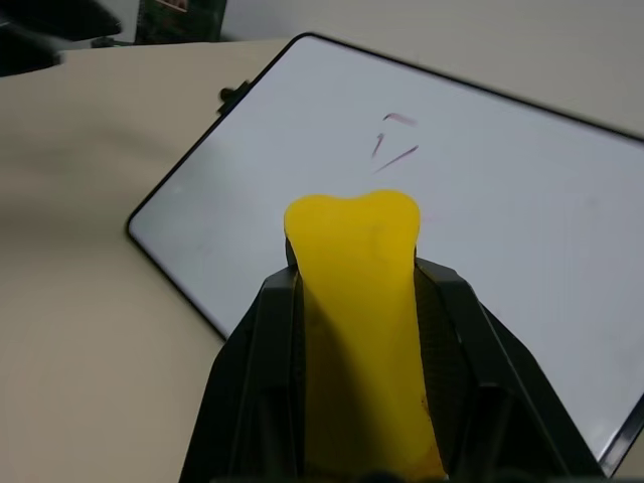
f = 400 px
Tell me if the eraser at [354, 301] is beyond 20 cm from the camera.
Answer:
No
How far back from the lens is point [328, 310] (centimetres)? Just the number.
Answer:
9.0
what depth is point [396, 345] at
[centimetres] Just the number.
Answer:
8.7
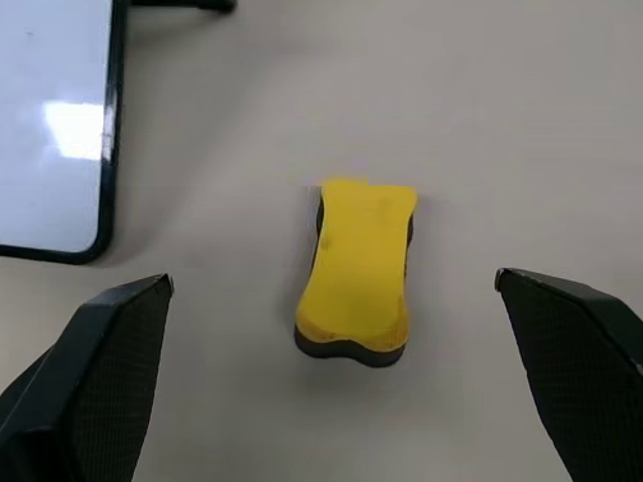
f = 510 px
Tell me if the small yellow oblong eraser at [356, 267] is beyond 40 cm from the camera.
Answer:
No
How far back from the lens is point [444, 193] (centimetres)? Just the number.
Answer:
21.7
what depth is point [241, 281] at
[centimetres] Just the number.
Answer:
19.6
